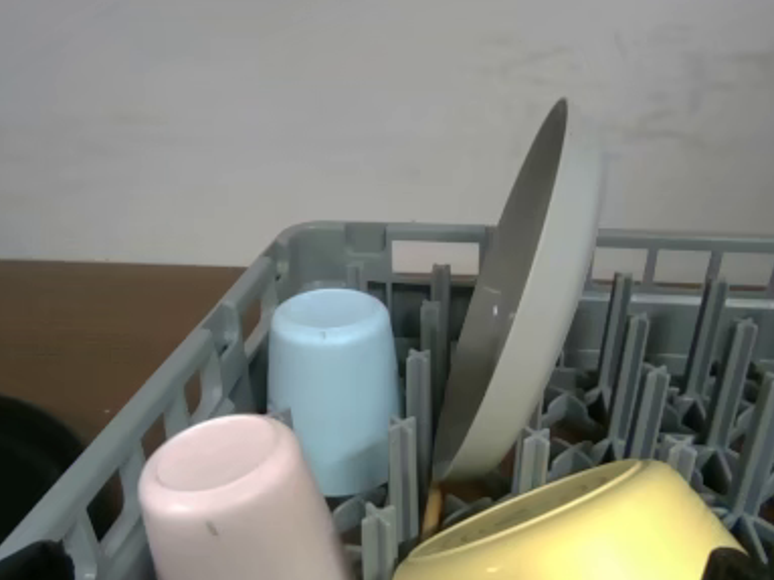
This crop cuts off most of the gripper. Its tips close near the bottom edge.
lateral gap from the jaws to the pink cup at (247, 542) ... 4.4 cm to the left.
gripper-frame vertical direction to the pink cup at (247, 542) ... Down.
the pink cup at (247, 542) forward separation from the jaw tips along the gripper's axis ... 9.4 cm.
